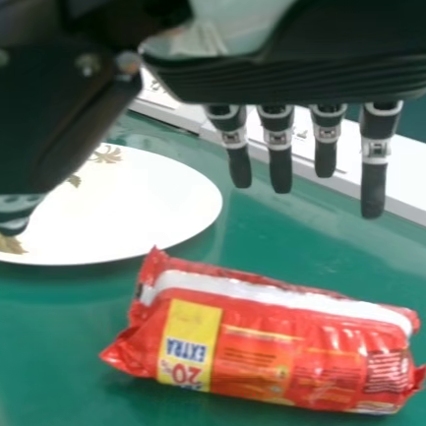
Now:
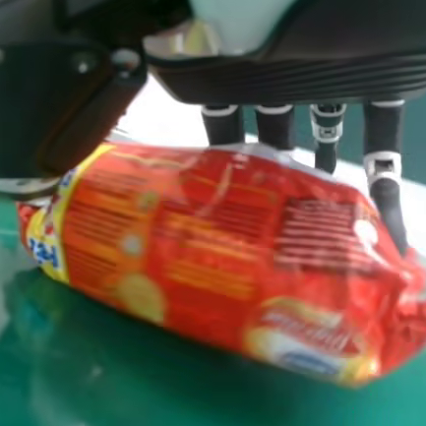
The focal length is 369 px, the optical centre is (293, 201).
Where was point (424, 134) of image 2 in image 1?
out of view
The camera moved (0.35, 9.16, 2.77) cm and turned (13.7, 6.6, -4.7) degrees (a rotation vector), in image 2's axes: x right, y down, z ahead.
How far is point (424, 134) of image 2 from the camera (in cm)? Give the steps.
Match in image 1: out of view, so can't triangulate
Estimated depth ≈ 49.3 cm
